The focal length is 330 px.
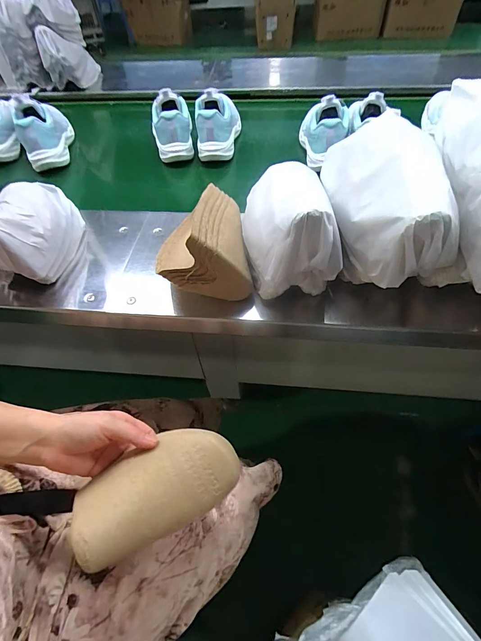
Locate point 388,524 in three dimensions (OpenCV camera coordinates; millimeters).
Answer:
(412, 567, 916)

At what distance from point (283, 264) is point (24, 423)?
0.326 metres

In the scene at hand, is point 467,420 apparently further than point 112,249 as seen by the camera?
Yes

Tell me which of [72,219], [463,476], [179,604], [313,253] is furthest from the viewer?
[463,476]

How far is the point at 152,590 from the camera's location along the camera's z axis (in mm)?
390

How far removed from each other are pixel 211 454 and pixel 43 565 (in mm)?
260

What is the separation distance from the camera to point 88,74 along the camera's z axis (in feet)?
3.214

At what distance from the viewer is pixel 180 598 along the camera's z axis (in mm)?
412

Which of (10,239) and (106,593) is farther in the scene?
(10,239)

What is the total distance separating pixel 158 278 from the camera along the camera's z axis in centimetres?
51.4

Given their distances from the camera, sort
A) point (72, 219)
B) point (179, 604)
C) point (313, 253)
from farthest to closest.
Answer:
point (72, 219) > point (179, 604) > point (313, 253)

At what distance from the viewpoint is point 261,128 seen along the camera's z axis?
0.840 m

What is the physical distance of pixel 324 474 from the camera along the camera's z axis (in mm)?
1022

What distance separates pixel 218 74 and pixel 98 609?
130.6cm

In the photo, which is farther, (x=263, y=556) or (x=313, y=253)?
(x=263, y=556)

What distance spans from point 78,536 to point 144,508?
0.060 meters

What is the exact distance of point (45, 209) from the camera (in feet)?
1.634

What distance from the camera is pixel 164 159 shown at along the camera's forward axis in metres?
0.746

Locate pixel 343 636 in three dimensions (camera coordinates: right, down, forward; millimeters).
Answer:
(144, 439, 459)

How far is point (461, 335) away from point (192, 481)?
0.374m

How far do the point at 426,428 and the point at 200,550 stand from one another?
0.835 meters

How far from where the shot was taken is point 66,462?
349 mm

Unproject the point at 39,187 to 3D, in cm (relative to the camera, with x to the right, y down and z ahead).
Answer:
(-32.0, -21.1, 52.5)
